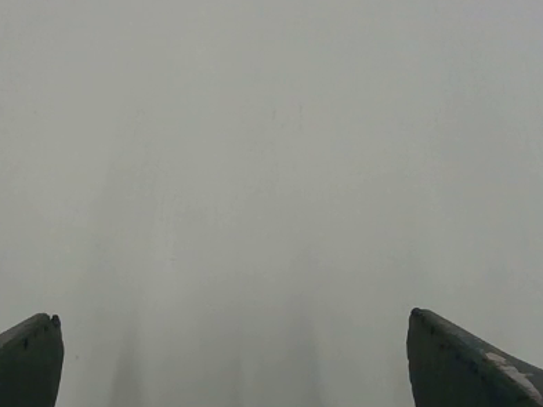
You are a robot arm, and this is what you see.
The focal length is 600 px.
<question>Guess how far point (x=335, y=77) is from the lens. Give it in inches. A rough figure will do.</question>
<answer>I'd estimate 11 inches.</answer>
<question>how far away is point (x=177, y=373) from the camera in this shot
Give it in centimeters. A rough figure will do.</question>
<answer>It's about 20 centimeters away.</answer>
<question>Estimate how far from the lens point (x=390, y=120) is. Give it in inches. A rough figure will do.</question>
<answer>Somewhere near 10 inches.</answer>
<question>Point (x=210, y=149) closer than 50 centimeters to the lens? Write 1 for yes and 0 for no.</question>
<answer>1</answer>
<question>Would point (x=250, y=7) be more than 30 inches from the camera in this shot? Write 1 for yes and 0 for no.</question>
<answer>0</answer>
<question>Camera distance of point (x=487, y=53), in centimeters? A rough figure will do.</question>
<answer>That's 29 centimeters.</answer>
